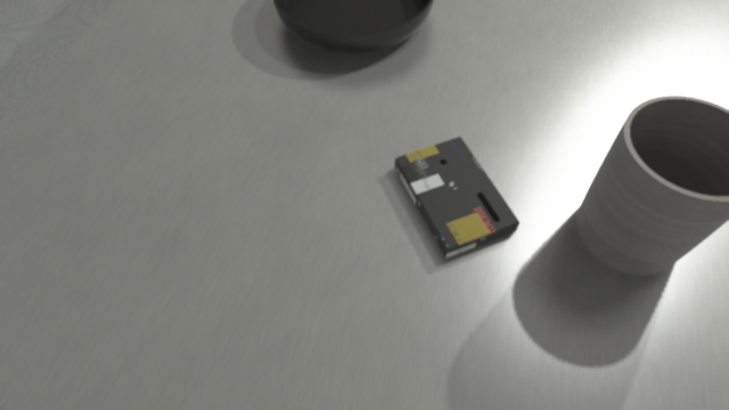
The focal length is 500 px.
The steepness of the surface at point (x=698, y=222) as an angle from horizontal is 89 degrees.
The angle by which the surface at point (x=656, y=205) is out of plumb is 1 degree.
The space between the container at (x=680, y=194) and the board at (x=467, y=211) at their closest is 0.04 metres.
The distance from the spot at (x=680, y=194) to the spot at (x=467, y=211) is 0.11 metres.
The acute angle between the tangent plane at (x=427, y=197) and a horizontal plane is 1 degree.
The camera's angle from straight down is 34 degrees.
